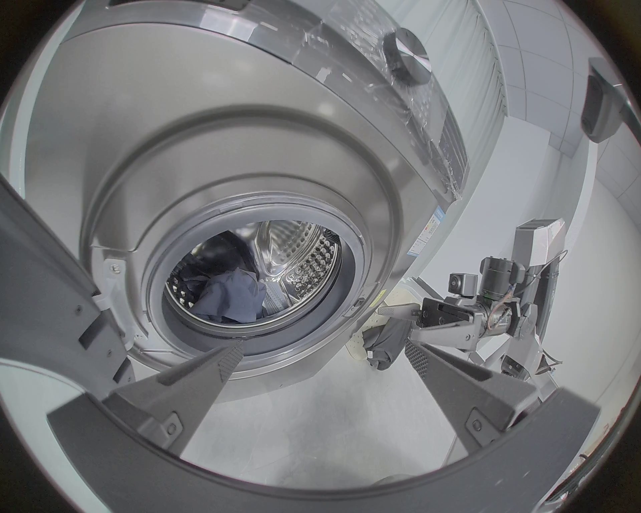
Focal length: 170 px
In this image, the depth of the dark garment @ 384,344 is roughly 0.629 metres.
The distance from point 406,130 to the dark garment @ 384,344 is 0.709 metres.
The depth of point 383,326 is 0.655 metres.
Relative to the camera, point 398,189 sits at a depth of 0.204 metres.
